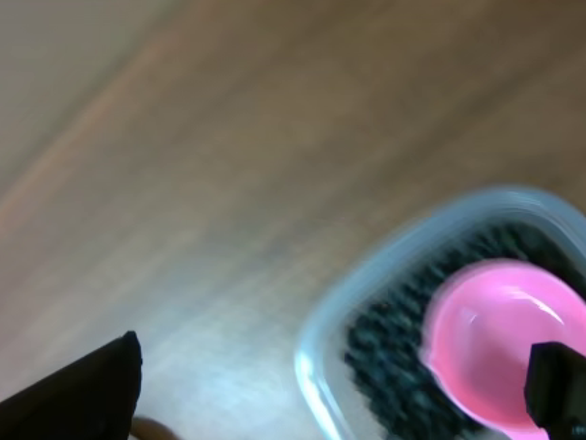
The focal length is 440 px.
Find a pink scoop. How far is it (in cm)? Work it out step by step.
Position in the image: (502, 308)
Opposite edges: (463, 409), (557, 279)
Apparent size = sqrt((557 - 463)**2 + (409 - 279)**2) = 160 px
Physical size ~ 7.6 cm
Distance from the camera = focal length * physical size / apparent size = 440 * 7.6 / 160 = 20.9 cm
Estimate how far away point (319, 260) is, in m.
0.310
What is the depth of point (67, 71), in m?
0.381
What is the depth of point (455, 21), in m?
0.292
